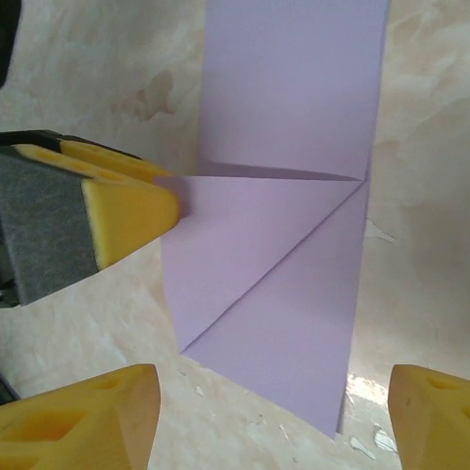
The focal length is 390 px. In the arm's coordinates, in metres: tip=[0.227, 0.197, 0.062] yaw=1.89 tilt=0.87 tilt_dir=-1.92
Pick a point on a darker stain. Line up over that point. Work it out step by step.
Darker stain: pixel (155, 93)
Spot straight below the gripper: (379, 346)
Error right in the image ~ -0.139 m
Error up in the image ~ 0.128 m
Image right, in the arm's axes = (cos(yaw), sin(yaw)) = (cos(1.89), sin(1.89)) = (-0.314, 0.949)
Image up, in the arm's axes = (-sin(yaw), cos(yaw)) = (-0.949, -0.314)
Move = error right * image right + error up * image up = -0.139 * (-0.314, 0.949) + 0.128 * (-0.949, -0.314) = (-0.078, -0.172) m
Goal = tip + move = (0.227, 0.197) + (-0.078, -0.172) = (0.149, 0.025) m
Length of the move = sqrt((-0.078)**2 + (-0.172)**2) = 0.189 m
Lined up to begin with (within 0.02 m)? 0.189 >= 0.02, so no
